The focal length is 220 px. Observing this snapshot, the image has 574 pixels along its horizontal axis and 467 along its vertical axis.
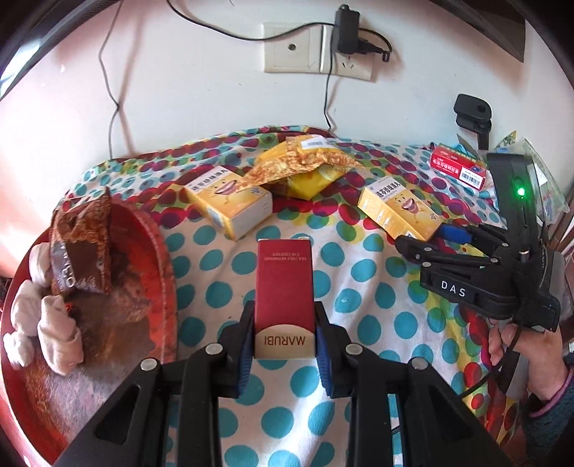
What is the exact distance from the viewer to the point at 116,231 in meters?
0.217

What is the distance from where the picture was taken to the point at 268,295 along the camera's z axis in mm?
101

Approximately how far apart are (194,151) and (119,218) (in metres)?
0.168

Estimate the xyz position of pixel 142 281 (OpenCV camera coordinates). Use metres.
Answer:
(-0.136, 0.032, 0.181)

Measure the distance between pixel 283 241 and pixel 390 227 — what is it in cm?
14.7

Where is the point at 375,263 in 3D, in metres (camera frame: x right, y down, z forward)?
(0.085, 0.014, 0.191)

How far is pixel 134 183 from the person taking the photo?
0.906 feet

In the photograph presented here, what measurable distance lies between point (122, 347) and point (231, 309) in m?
0.110

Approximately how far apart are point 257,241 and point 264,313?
12.1 centimetres

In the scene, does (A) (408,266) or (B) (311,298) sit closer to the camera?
(B) (311,298)

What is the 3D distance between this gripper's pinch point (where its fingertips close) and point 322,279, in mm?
67

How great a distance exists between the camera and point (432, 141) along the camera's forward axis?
0.352 meters

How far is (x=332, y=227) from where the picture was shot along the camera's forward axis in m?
0.221

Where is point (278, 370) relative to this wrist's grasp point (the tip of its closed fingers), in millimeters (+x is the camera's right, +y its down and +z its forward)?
(-3, 54, 12)

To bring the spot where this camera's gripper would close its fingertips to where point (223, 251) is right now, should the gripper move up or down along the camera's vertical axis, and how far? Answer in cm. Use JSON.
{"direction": "up", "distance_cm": 3.1}

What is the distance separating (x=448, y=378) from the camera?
12.6cm

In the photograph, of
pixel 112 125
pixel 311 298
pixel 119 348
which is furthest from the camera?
pixel 112 125

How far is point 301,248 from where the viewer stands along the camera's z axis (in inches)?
4.40

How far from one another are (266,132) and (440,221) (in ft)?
0.953

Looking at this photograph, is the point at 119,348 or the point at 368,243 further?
the point at 368,243

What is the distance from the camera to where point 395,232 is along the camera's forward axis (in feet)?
0.676

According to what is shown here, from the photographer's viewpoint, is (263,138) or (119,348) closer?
(119,348)

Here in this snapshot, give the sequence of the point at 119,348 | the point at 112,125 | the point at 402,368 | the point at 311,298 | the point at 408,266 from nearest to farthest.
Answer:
the point at 402,368 < the point at 311,298 < the point at 119,348 < the point at 408,266 < the point at 112,125

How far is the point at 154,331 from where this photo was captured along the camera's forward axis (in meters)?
0.153

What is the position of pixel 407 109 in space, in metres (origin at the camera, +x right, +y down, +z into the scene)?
(0.229, -0.257, 0.300)

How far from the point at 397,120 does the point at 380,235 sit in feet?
0.899

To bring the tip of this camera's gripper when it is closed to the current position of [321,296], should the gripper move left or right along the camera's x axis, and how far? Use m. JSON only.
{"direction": "right", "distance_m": 0.032}
